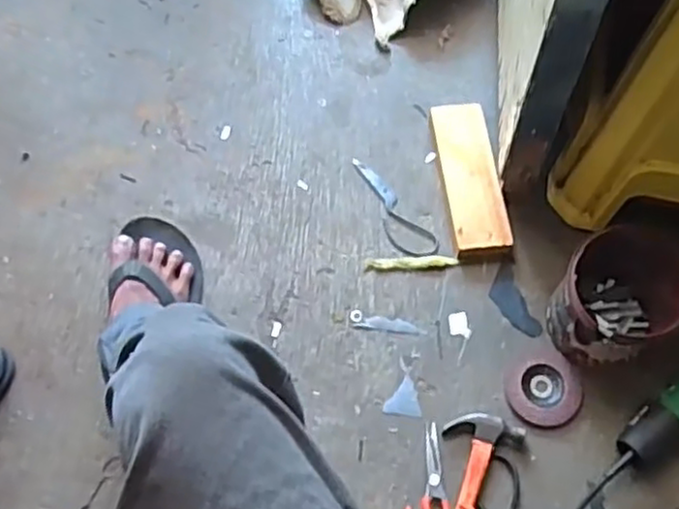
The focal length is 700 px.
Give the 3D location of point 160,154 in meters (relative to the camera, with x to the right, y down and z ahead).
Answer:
(-0.265, -0.149, 1.052)

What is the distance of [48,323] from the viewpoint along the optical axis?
0.936 meters

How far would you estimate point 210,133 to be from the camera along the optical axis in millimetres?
1070

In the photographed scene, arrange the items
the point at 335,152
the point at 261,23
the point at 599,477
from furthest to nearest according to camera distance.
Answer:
the point at 261,23 > the point at 335,152 > the point at 599,477

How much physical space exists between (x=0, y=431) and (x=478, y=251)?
648 mm

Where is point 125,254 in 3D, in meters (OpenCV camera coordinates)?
(-0.281, -0.001, 0.938)

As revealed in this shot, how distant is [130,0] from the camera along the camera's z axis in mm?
1185

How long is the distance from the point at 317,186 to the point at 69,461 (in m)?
0.487

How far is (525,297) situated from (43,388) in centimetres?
63.7

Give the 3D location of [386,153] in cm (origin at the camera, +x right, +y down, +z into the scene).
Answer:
(7.2, -15.2, 105.2)

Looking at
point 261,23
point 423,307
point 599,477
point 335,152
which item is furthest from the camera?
point 261,23

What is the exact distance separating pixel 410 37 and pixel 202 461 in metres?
0.869

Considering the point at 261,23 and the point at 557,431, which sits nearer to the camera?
the point at 557,431

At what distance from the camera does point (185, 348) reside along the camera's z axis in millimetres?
455

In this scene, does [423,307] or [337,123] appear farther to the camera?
[337,123]

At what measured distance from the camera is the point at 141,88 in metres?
1.104

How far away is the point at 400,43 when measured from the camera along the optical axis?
1.129 meters

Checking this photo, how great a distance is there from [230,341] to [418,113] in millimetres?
682

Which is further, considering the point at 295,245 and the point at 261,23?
the point at 261,23

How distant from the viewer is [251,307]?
3.113 ft

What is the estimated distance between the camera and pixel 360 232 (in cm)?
99.4

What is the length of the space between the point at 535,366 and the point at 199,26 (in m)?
0.757

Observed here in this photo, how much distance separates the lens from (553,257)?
3.132ft
